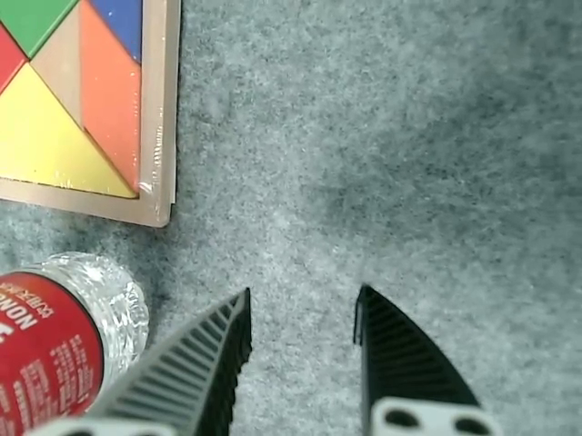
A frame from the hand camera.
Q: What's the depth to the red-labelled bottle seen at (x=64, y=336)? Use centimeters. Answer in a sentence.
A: The range from the camera to the red-labelled bottle seen at (x=64, y=336) is 13.2 centimeters.
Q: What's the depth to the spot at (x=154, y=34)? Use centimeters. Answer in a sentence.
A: The range from the camera to the spot at (x=154, y=34) is 14.4 centimeters.
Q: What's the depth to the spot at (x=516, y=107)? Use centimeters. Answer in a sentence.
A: The range from the camera to the spot at (x=516, y=107) is 13.1 centimeters.
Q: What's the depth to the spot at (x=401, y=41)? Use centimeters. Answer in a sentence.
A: The range from the camera to the spot at (x=401, y=41) is 13.5 centimeters.
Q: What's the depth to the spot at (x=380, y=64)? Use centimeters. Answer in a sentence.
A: The range from the camera to the spot at (x=380, y=64) is 13.8 centimeters.
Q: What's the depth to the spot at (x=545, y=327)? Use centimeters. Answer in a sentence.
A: The range from the camera to the spot at (x=545, y=327) is 14.3 centimeters.
